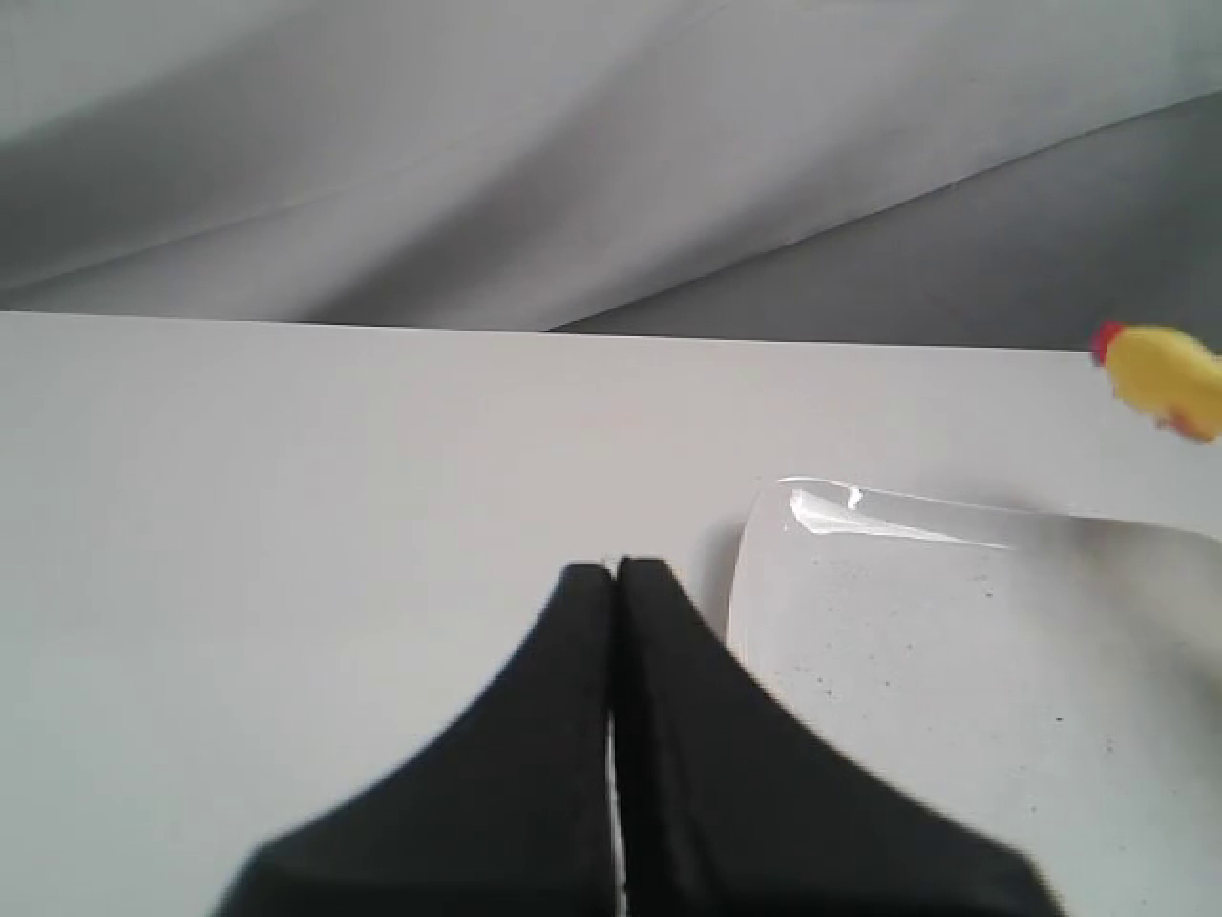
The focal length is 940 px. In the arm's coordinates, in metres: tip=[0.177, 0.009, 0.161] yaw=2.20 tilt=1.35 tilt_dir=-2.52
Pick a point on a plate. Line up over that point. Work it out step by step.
Plate: at (900, 652)
Where the gripper would land: below the image
Error right in the image: about 0.124 m
Error up in the image: about 0.178 m
Image right, in the arm's axes = (cos(yaw), sin(yaw)) = (cos(2.20), sin(2.20)) = (-0.589, 0.808)
Image up, in the arm's axes = (-sin(yaw), cos(yaw)) = (-0.808, -0.589)
Move = error right * image right + error up * image up = 0.124 * (-0.589, 0.808) + 0.178 * (-0.808, -0.589) = (-0.217, -0.005) m
Goal = tip + move = (0.177, 0.009) + (-0.217, -0.005) = (-0.040, 0.004) m
Distance to move = sqrt((-0.217)^2 + (-0.005)^2) = 0.217 m
Lined up to begin with (within 0.02 m)? 0.217 >= 0.02, so no
